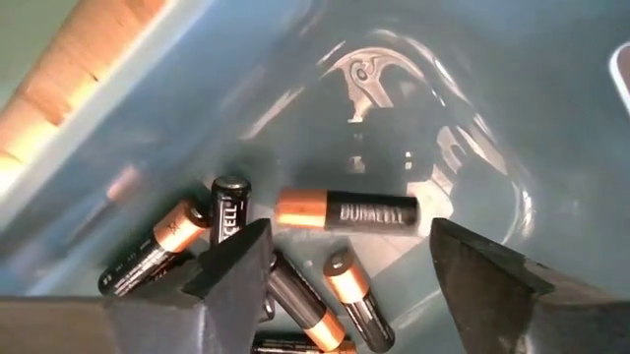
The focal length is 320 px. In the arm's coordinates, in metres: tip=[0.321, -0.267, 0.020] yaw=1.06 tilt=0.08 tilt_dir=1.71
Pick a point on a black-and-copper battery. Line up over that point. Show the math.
Black-and-copper battery: at (345, 273)
Going straight down, the gripper lands at: (349, 233)
Error right in the image ≈ 0.000 m
Error up in the image ≈ -0.021 m
Image right, in the arm's axes = (cos(yaw), sin(yaw)) = (cos(1.06), sin(1.06)) = (0.489, 0.872)
Image up, in the arm's axes = (-sin(yaw), cos(yaw)) = (-0.872, 0.489)
Move = error right × image right + error up × image up = 0.000 × (0.489, 0.872) + (-0.021) × (-0.872, 0.489) = (0.018, -0.010) m
New position = tip + move = (0.321, -0.267) + (0.018, -0.010) = (0.339, -0.277) m
Distance to move = √(0.018² + (-0.010)²) = 0.021 m
Already lined up (within 0.02 m)? 0.021 ≥ 0.02, so no
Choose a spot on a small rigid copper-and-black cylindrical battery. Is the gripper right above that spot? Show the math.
Small rigid copper-and-black cylindrical battery: at (230, 190)
Going straight down, the gripper lands at: (349, 233)
Error right in the image ≈ -0.041 m
Error up in the image ≈ 0.015 m
Image right, in the arm's axes = (cos(yaw), sin(yaw)) = (cos(1.06), sin(1.06)) = (0.489, 0.872)
Image up, in the arm's axes = (-sin(yaw), cos(yaw)) = (-0.872, 0.489)
Move = error right × image right + error up × image up = -0.041 × (0.489, 0.872) + 0.015 × (-0.872, 0.489) = (-0.033, -0.028) m
New position = tip + move = (0.321, -0.267) + (-0.033, -0.028) = (0.288, -0.295) m
Distance to move = √((-0.033)² + (-0.028)²) = 0.043 m
Lined up (within 0.02 m)? 0.043 ≥ 0.02, so no
